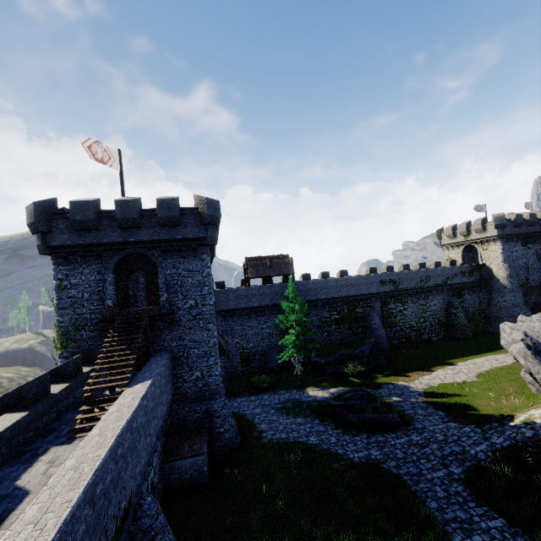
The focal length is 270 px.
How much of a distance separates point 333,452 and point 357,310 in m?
23.0

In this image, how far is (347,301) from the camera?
36719mm

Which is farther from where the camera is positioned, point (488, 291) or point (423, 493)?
point (488, 291)

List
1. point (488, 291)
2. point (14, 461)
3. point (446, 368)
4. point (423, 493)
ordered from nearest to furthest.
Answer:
point (14, 461)
point (423, 493)
point (446, 368)
point (488, 291)

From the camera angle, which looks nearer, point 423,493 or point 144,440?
point 144,440

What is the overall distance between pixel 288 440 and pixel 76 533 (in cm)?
1470

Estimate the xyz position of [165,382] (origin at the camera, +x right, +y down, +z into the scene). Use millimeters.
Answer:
(-5939, 6321, 15266)

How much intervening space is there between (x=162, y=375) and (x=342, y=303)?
26.8 meters

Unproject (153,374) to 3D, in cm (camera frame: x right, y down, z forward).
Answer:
(-578, 511, 1334)

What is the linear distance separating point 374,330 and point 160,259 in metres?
29.1

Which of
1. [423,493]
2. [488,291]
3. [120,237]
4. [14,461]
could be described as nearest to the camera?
[14,461]

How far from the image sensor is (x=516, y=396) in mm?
19828

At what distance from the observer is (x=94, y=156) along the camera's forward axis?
16828 millimetres

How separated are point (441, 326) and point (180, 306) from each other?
125 feet

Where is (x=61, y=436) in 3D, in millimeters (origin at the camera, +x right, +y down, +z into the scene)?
(-7867, 6246, 10172)

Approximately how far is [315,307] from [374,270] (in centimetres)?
1295

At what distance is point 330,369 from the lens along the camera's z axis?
29.3 metres

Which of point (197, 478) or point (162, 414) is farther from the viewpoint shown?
point (197, 478)

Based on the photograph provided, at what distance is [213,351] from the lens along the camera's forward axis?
19.1 meters

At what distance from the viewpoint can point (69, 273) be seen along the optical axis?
17.4 metres

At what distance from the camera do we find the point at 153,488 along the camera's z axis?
42.2 ft

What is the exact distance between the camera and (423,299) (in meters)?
39.3

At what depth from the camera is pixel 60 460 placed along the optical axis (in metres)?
8.63
